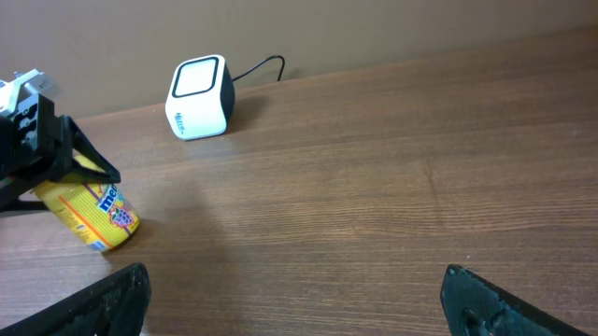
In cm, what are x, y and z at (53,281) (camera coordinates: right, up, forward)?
(-24.8, -11.7, 30.7)

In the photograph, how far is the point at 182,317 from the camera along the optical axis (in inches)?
9.58

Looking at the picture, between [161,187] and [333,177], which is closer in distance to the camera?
[333,177]

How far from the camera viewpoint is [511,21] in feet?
1.64

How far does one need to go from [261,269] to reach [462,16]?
519 millimetres

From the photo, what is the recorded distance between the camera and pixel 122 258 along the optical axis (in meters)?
0.31

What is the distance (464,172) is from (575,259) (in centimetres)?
10.9

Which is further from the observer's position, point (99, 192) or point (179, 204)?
point (179, 204)

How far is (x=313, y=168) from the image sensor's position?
1.167ft

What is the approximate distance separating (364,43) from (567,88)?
302 millimetres

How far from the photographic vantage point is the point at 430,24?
1.694ft

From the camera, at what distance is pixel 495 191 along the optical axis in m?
0.27

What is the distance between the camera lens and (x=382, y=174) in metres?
0.32

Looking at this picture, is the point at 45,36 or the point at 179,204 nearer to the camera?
the point at 179,204

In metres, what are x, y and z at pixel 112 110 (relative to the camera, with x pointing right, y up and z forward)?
(-0.423, 0.130, 0.693)

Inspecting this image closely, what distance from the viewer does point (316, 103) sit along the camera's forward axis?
481 mm

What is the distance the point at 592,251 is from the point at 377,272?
5.90 inches

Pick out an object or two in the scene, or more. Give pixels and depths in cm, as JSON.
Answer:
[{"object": "yellow canister", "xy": [93, 214], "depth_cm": 28.7}]
